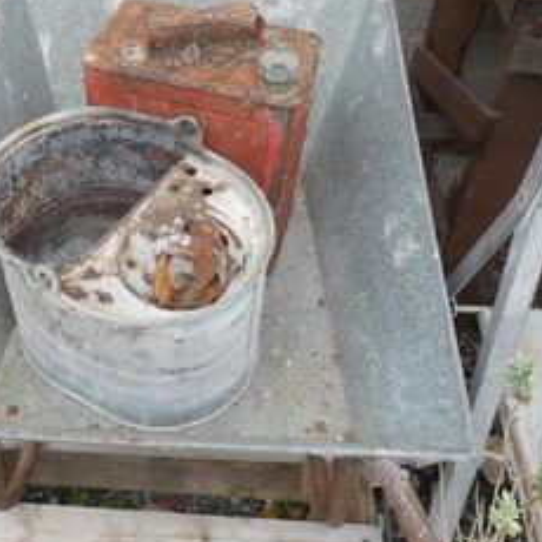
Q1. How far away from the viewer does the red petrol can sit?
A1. 106.3 cm

